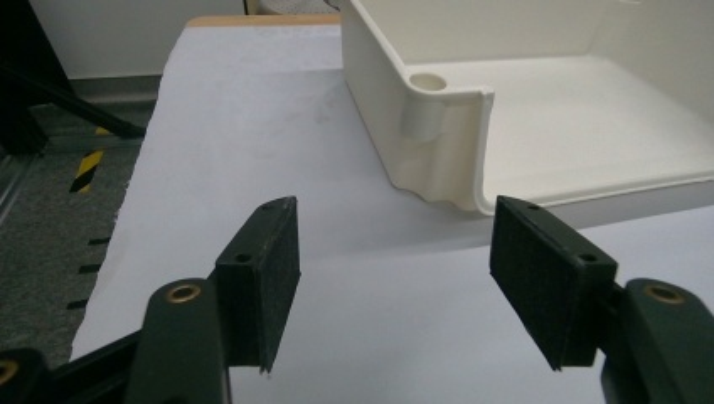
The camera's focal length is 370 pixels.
Farther one, the surface at x=295, y=42 or the cream tray seen at x=438, y=160?
A. the cream tray seen at x=438, y=160
B. the surface at x=295, y=42
Answer: B
which of the surface at x=453, y=96 and the surface at x=339, y=268 does the camera see from farther away
A. the surface at x=453, y=96
B. the surface at x=339, y=268
Answer: B
Of the surface at x=546, y=271 and the surface at x=364, y=324, which has the smaller depth?
A. the surface at x=546, y=271
B. the surface at x=364, y=324
Answer: A
Tell me the distance from the camera to the surface at x=524, y=160.
A. 244 millimetres
B. 410 millimetres
Answer: A
What is the distance between the camera and the surface at x=191, y=140?
A. 118 millimetres
B. 242 millimetres
C. 28 millimetres
D. 57 millimetres
Answer: B
